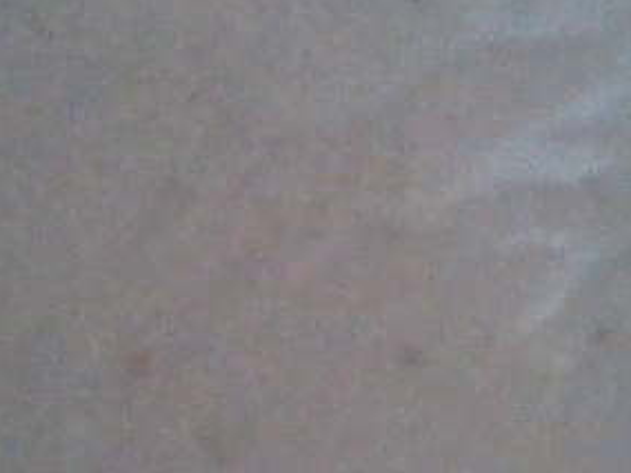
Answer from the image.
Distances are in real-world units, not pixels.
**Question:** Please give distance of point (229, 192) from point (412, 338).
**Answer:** 0.068 metres.

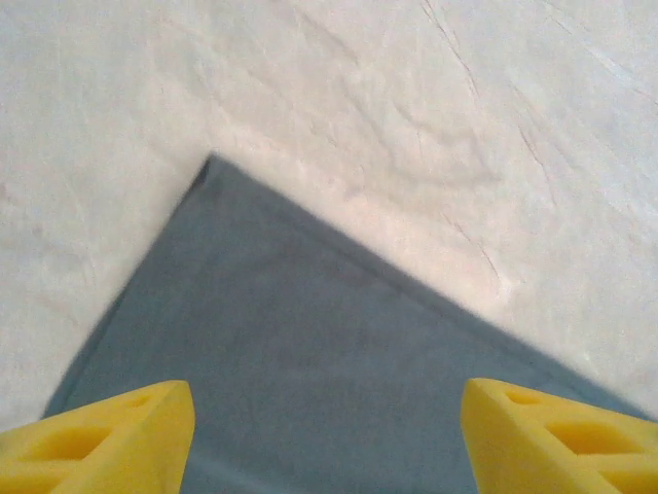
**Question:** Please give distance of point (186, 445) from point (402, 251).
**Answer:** 0.139 metres.

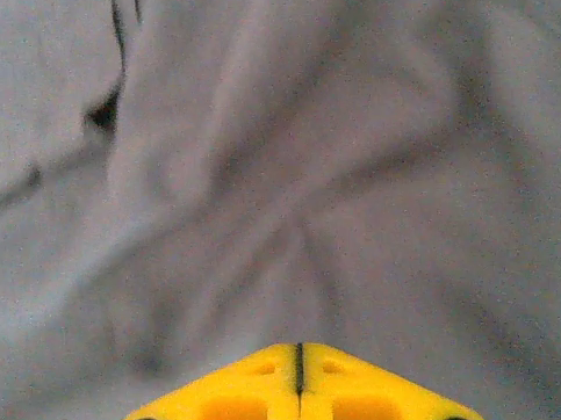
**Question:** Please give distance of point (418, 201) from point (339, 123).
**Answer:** 0.033 metres.

